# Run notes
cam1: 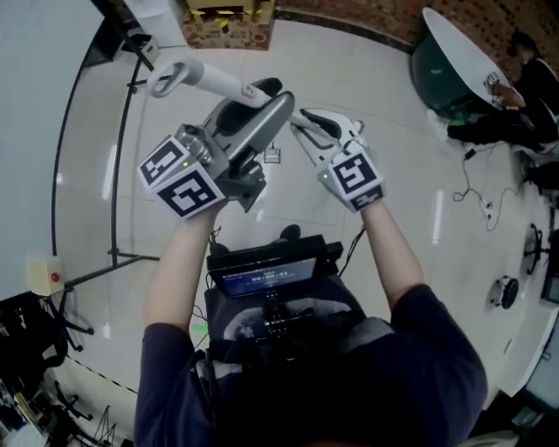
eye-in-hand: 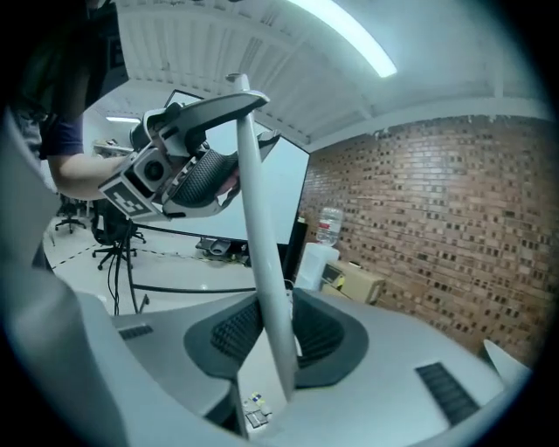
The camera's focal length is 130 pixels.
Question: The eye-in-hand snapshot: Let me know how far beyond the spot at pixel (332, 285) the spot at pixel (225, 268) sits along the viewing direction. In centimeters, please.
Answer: 83

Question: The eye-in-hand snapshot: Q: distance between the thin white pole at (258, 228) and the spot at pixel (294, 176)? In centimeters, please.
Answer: 105

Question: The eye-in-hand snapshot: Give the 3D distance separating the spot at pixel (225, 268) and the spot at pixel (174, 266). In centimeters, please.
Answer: 77

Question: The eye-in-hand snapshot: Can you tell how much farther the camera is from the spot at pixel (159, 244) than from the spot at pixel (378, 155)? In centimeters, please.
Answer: 76

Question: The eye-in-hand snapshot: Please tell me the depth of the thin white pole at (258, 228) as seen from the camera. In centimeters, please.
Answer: 10

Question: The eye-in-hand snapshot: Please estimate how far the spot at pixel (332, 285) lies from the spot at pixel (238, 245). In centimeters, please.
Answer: 187

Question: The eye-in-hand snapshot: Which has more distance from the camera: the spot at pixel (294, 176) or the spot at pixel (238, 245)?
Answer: spot at pixel (238, 245)

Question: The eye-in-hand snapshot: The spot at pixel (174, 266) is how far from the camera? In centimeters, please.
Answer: 156

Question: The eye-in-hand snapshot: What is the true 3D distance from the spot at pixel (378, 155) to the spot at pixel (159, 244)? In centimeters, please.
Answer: 367

